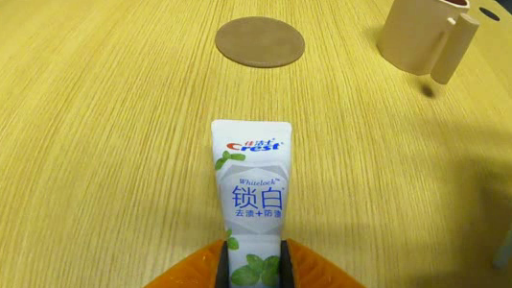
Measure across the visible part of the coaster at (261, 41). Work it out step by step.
Physical span ~ 8.5 cm
Edges: (215, 42), (304, 42)
Span in pixels = 304 - 215 = 89 px
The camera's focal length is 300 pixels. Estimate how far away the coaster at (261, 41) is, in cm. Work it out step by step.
Depth = focal length * physical span / span in pixels = 300 * 8.5 / 89 = 28.7 cm
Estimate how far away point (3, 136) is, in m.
0.18
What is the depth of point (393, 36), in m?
0.27
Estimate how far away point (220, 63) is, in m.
0.26
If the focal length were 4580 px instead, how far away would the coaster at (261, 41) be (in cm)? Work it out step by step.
Depth = focal length * physical span / span in pixels = 4580 * 8.5 / 89 = 437.4 cm
